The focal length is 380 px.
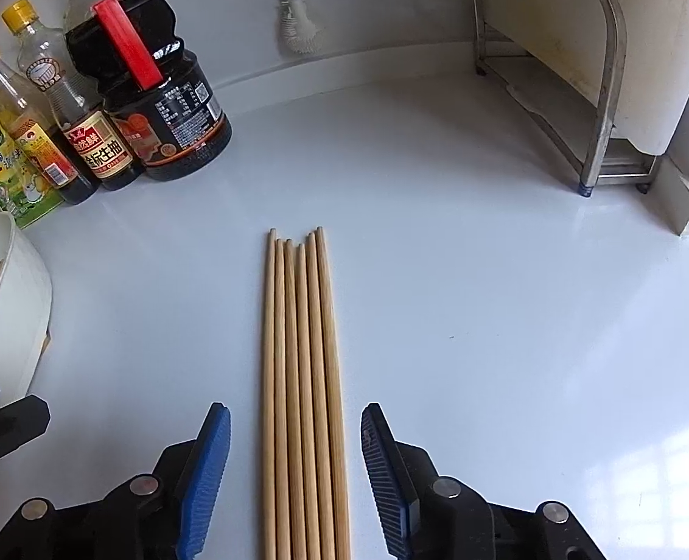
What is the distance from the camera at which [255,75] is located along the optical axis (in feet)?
1.191

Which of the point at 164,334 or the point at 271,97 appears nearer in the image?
the point at 164,334

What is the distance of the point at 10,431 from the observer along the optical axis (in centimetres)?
9.4

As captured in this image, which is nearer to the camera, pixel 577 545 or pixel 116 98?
pixel 577 545

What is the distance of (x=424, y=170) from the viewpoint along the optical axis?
0.918ft

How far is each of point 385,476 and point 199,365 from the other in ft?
0.543

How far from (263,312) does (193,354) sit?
0.052 metres

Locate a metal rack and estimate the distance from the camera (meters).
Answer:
(566, 73), 0.217 meters

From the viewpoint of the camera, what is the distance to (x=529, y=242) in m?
0.227

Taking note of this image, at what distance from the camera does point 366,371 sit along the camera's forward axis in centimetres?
19.6

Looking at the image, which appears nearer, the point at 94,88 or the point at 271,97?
the point at 94,88

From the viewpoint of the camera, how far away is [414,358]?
0.643ft

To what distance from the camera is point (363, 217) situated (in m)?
0.261

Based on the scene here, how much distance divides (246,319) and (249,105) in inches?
10.98

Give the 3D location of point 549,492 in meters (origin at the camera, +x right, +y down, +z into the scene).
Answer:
(0.106, 0.098, 0.142)

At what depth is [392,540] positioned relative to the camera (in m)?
0.071

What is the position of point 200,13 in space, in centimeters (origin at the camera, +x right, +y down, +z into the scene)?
(-13.4, -28.4, 29.6)

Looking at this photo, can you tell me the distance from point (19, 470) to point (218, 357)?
0.206m
